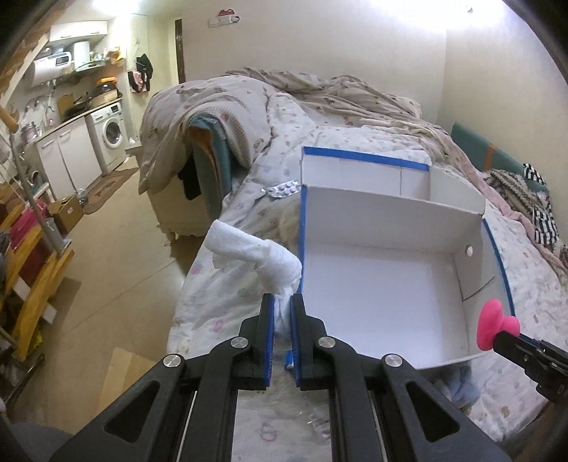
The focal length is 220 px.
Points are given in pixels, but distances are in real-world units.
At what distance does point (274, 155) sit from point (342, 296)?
46.3 cm

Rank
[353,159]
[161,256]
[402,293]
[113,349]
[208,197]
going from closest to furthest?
1. [402,293]
2. [353,159]
3. [208,197]
4. [113,349]
5. [161,256]

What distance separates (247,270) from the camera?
37.4cm

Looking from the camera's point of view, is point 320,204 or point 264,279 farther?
point 320,204

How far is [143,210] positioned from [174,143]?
43.19 inches

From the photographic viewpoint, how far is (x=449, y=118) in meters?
1.17

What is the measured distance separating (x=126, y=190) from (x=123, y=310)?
1299mm

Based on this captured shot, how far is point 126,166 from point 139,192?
6.966 ft

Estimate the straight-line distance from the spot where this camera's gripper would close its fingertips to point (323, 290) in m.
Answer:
0.21

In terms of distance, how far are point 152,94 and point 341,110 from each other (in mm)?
2899

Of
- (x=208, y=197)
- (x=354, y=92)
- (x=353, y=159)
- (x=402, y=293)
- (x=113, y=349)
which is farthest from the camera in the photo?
(x=354, y=92)

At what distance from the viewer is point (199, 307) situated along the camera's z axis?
323 millimetres

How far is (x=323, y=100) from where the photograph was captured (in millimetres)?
1196

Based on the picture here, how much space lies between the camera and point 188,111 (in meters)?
0.48

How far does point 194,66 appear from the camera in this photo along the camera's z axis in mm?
1161

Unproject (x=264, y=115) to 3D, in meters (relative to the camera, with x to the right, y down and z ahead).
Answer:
(-0.070, -0.522, 0.797)

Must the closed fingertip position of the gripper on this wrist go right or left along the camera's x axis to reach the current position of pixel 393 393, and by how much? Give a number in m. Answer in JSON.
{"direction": "right", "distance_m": 0.035}

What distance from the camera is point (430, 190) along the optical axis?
46.0 cm

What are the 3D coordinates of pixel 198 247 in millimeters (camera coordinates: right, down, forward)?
(-427, 30, 1070)

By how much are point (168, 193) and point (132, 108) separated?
249.6 cm

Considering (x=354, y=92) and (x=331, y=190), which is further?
(x=354, y=92)

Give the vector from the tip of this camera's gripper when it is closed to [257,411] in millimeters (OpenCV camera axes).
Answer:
(-30, 178, 82)

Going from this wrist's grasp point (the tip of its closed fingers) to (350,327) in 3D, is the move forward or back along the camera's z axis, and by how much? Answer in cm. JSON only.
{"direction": "forward", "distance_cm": 16.2}

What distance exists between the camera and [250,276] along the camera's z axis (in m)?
0.37

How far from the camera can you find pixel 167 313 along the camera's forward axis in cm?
80.5

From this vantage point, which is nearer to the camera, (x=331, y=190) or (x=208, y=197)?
(x=331, y=190)

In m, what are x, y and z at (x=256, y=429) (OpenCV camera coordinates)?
(-0.031, 0.231, 0.194)
